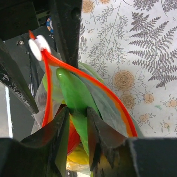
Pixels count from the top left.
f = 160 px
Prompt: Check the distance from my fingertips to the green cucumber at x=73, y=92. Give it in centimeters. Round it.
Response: 2 cm

